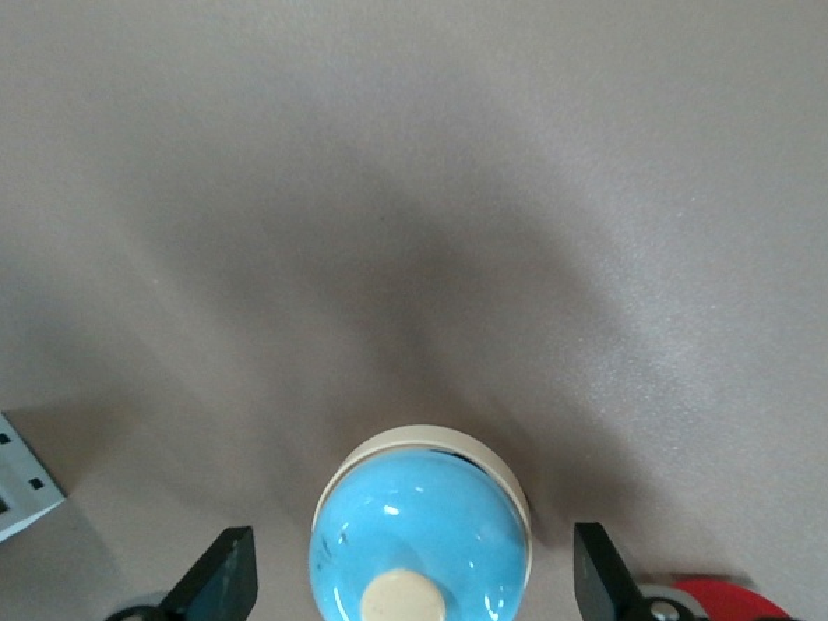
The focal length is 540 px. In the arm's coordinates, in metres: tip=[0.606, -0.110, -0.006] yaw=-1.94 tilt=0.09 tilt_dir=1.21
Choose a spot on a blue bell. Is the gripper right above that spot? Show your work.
Blue bell: pixel (420, 551)
Where the gripper would land: (414, 533)
Offset right in the picture ≈ 0.008 m
Offset up in the picture ≈ 0.016 m (as if seen from straight overhead; perspective puts the point's pixel below the landing spot)
Picture right, in the arm's axes = (cos(yaw), sin(yaw)) = (cos(-1.94), sin(-1.94)) = (-0.361, -0.933)
Picture up, in the arm's axes = (-sin(yaw), cos(yaw)) = (0.933, -0.361)
Move = offset right * picture right + offset up * picture up = 0.008 * (-0.361, -0.933) + 0.016 * (0.933, -0.361) = (0.012, -0.013) m
Target = tip + move = (0.606, -0.110) + (0.012, -0.013) = (0.618, -0.123) m
Length of the move = sqrt(0.012^2 + (-0.013)^2) = 0.018 m
Lined up (within 0.02 m)? 0.018 < 0.02, so yes
